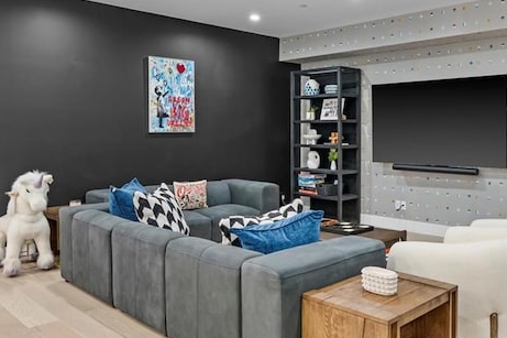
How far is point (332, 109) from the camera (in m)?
6.602
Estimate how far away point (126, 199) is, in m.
3.502
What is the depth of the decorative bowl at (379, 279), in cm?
214.5
